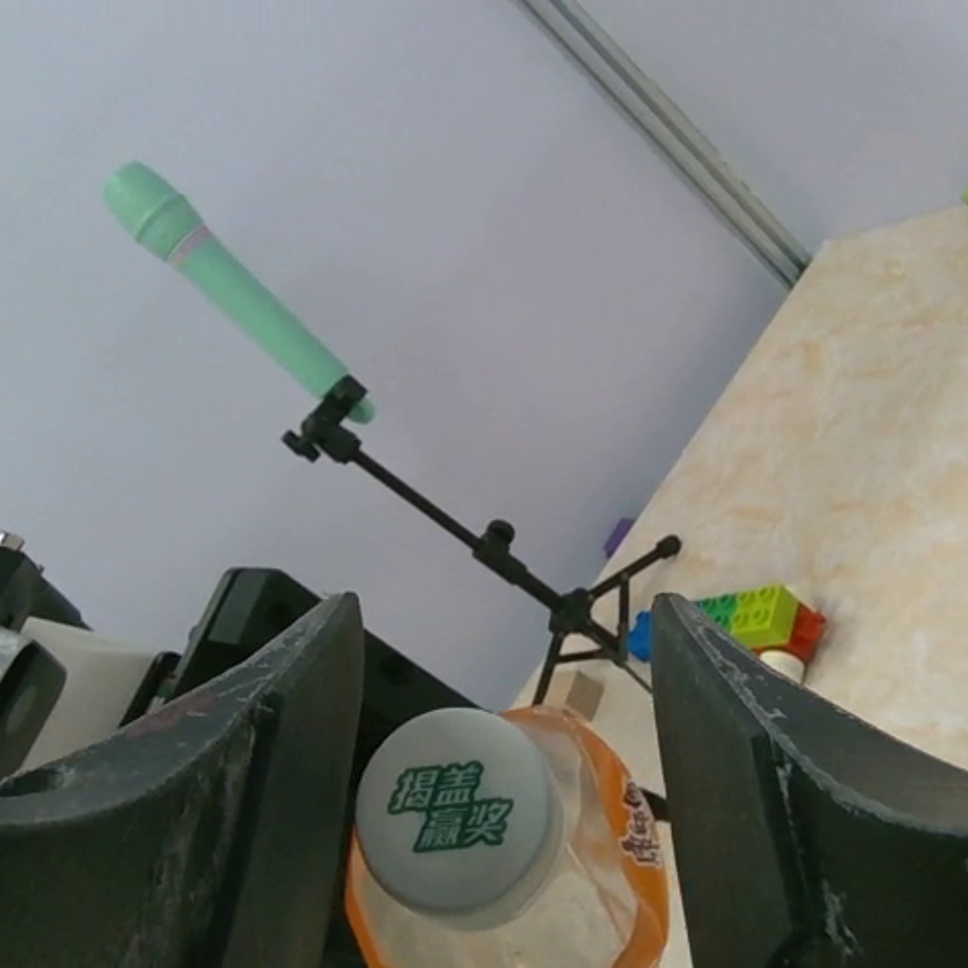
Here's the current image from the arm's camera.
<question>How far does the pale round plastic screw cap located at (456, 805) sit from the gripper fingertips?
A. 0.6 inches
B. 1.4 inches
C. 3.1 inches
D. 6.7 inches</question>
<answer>B</answer>
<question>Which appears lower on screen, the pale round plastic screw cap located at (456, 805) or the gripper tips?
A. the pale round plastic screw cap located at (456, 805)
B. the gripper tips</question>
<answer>A</answer>
